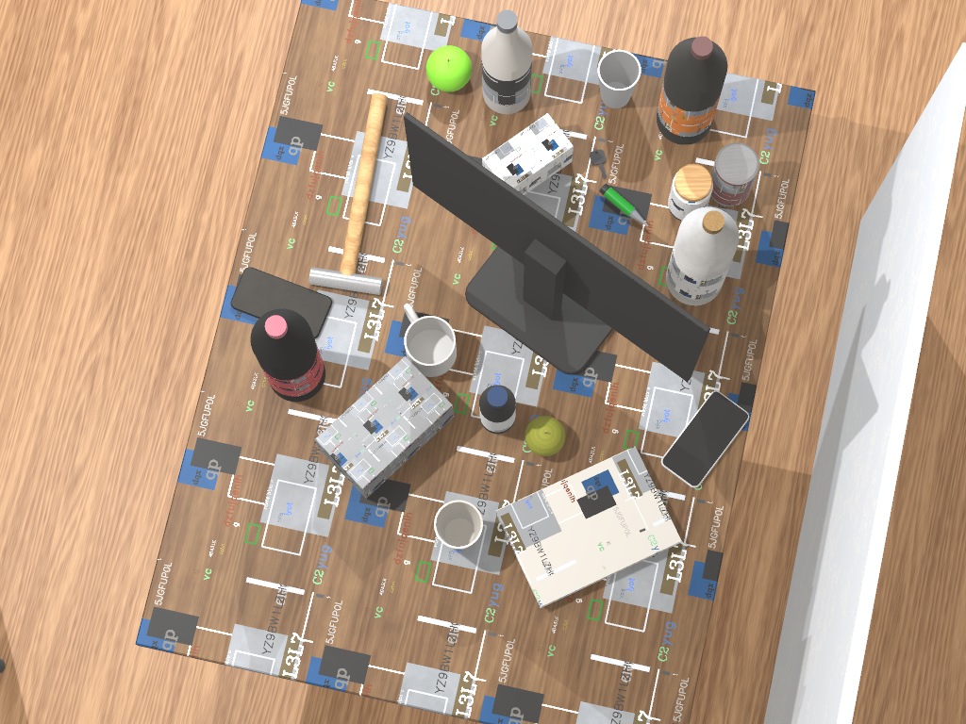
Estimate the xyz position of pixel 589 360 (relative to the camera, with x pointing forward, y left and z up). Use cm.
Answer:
(326.0, -16.2, 0.2)

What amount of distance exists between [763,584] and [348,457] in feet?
3.28

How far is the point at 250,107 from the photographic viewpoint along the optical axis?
4.02 metres

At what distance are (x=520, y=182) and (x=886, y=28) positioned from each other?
112.3 cm

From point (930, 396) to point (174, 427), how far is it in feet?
4.51

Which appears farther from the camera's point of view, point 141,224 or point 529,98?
point 141,224

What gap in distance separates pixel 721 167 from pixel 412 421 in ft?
1.96

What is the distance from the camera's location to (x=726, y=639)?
3797 mm

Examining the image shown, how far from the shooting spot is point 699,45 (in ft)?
10.00

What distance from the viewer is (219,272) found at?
3.95 meters

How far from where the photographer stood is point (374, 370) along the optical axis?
3268mm

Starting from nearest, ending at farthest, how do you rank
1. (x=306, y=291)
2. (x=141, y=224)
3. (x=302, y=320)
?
1. (x=302, y=320)
2. (x=306, y=291)
3. (x=141, y=224)

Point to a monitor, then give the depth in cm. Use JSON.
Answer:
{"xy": [557, 270], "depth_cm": 301.0}

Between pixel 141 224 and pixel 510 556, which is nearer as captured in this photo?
pixel 510 556

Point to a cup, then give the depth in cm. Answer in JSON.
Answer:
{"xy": [618, 77], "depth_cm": 334.7}

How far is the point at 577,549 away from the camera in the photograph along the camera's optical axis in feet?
10.44

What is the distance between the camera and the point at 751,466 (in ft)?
12.68

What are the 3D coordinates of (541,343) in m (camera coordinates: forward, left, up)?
(3.264, -0.090, 0.028)

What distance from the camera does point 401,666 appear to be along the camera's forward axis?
124.75 inches
